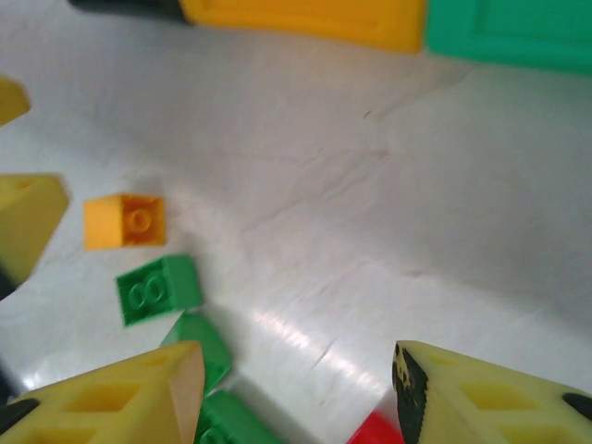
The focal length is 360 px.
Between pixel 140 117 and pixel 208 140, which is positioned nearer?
pixel 208 140

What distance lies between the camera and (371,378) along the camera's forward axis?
0.163m

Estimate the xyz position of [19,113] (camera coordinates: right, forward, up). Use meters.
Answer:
(-0.142, 0.187, 0.057)

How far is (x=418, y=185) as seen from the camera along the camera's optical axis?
155 mm

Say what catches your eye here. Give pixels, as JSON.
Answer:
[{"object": "red brick", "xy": [376, 431]}]

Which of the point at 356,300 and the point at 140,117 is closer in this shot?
the point at 356,300

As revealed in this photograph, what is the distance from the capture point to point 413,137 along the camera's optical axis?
156 mm

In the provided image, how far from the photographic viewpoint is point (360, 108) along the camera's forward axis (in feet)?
0.555

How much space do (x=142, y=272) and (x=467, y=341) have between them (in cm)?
17.6

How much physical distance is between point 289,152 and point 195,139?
0.069 m

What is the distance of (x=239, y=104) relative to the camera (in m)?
0.206

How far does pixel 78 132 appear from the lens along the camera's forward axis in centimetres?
29.1

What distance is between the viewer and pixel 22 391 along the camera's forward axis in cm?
32.5

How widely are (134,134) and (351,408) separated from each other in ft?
0.721

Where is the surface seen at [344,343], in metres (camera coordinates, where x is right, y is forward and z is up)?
(0.025, 0.170, -0.056)

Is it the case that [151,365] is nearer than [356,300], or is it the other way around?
[151,365]

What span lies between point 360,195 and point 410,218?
25 millimetres

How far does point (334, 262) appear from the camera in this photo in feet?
0.570
